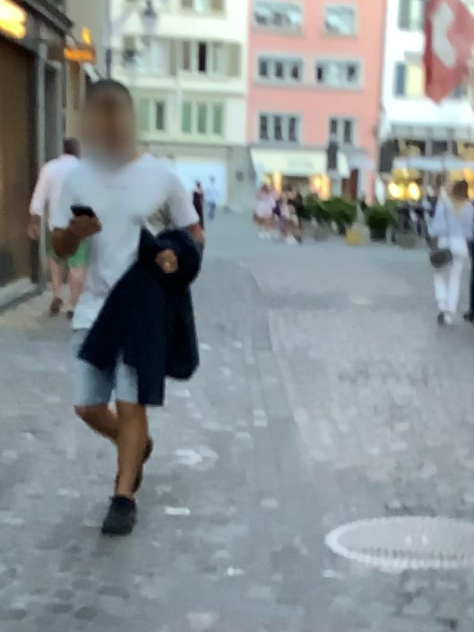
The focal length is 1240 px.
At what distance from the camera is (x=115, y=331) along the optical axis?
15.3ft

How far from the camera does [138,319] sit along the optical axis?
15.1 feet

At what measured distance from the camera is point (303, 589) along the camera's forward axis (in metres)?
4.09

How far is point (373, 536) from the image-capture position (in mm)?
4744
